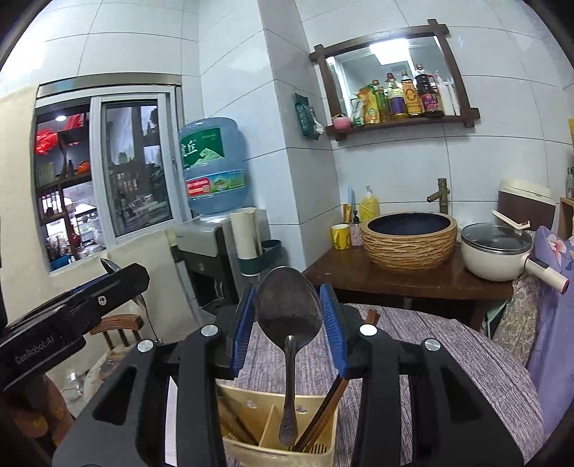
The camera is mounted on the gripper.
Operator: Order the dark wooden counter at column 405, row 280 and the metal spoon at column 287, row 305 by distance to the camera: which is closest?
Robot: metal spoon
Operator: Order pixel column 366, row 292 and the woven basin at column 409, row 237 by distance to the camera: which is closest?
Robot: woven basin at column 409, row 237
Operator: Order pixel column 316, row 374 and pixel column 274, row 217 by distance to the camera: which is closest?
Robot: pixel column 316, row 374
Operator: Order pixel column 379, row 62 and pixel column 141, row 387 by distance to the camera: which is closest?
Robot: pixel column 141, row 387
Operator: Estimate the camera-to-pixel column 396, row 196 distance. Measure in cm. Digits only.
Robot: 96.3
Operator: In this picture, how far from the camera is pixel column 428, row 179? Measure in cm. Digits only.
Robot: 84.6
